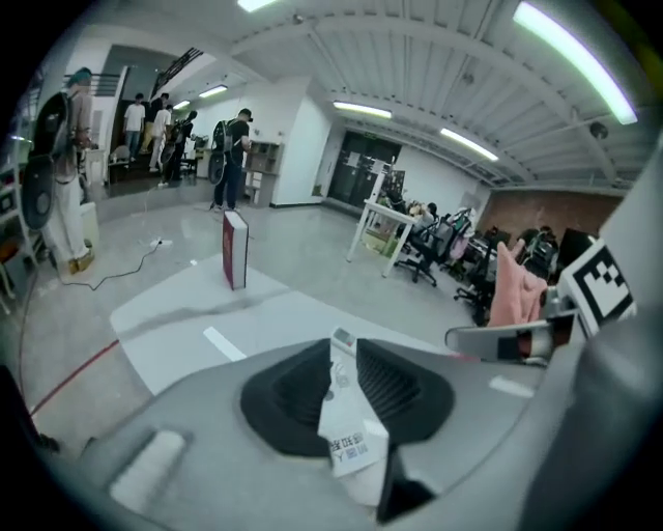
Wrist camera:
Work out whether the spot at pixel (423, 251) or the book located at (236, 251) is the more distant one.

spot at pixel (423, 251)

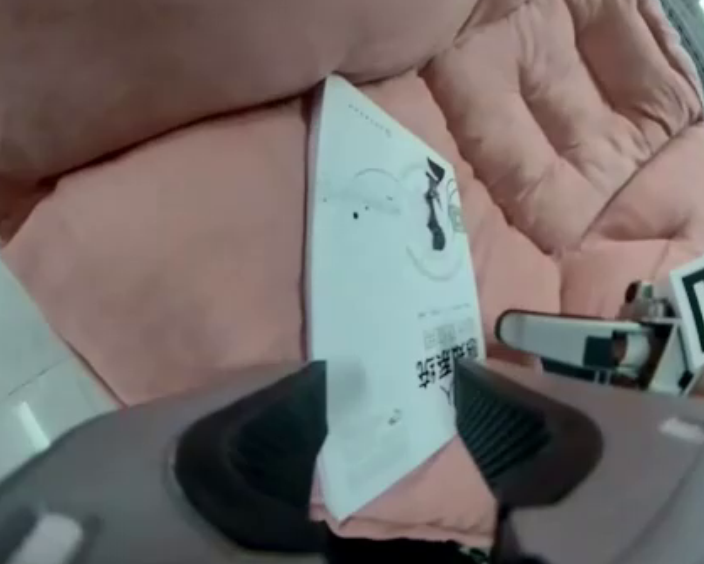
Work out whether the spot at pixel (575, 241) or the spot at pixel (450, 78) is the more distant one.

spot at pixel (575, 241)

